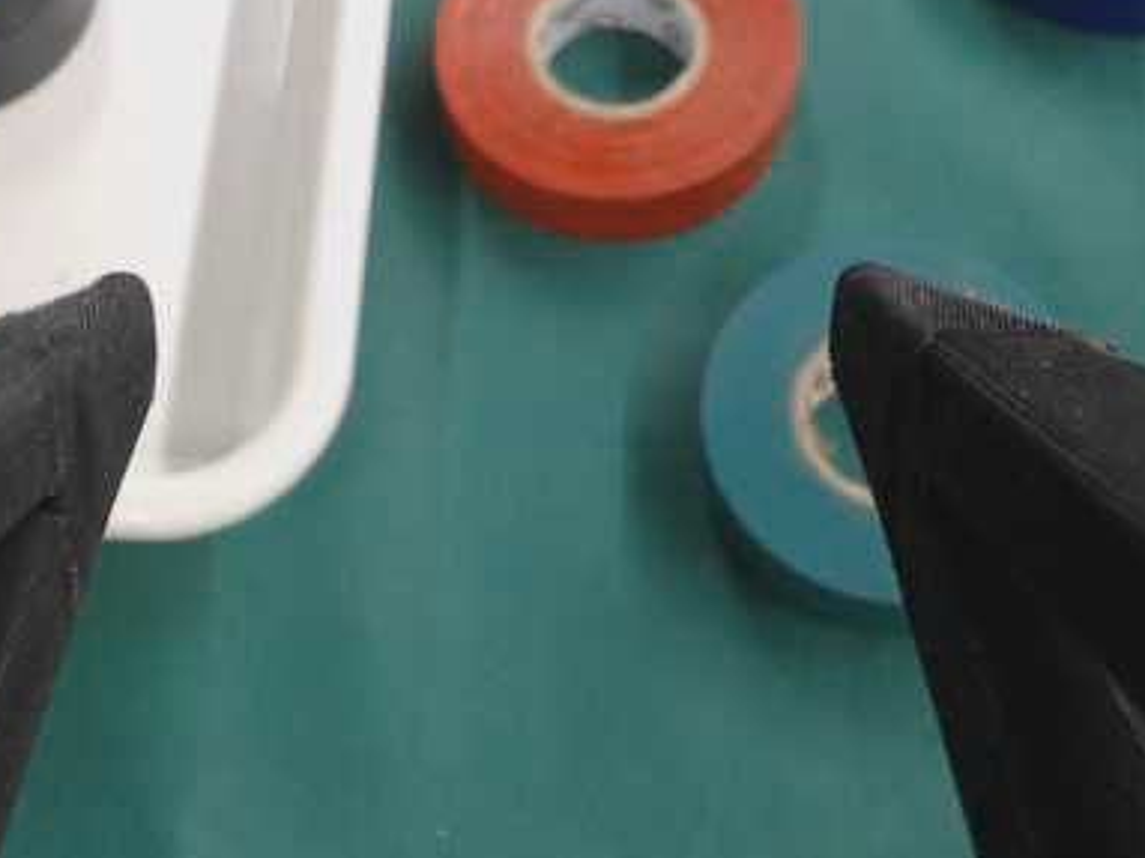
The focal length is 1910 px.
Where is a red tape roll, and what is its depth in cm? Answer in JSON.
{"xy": [647, 168], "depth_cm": 37.3}
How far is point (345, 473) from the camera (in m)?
0.365
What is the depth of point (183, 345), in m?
0.379
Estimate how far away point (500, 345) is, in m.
0.376
